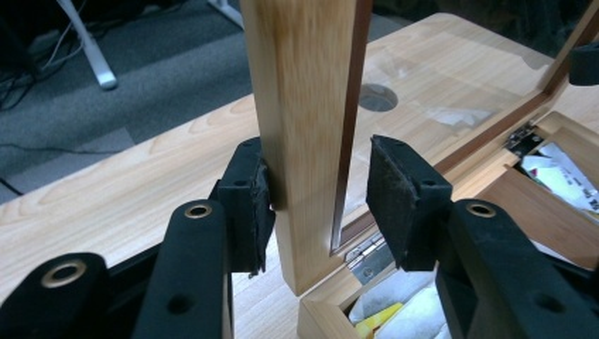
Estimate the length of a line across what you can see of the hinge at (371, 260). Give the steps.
Physical span ≈ 1.6 cm
Endpoints: (359, 244), (380, 271)
Span in pixels = √((380 - 359)² + (271 - 244)²) = 34 px
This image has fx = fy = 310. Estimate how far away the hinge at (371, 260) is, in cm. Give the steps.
Depth = focal length × physical span / span in pixels = 310 × 1.6 / 34 = 14.6 cm
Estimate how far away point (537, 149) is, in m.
0.212
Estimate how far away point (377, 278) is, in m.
0.152
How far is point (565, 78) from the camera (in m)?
0.200
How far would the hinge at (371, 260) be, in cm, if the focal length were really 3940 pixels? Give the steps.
Depth = focal length × physical span / span in pixels = 3940 × 1.6 / 34 = 185.4 cm
